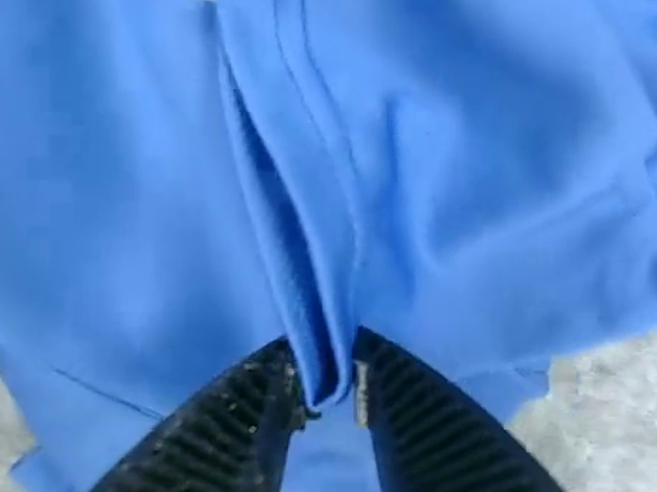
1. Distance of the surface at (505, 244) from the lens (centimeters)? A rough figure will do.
15 cm.
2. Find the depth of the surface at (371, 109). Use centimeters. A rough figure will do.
14 cm, roughly.
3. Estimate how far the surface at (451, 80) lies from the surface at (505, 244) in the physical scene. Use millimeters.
About 39 mm apart.
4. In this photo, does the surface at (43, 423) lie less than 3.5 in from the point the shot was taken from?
no
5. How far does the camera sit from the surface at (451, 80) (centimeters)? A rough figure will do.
That's 14 cm.
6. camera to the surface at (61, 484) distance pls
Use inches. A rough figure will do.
Estimated at 7 in.
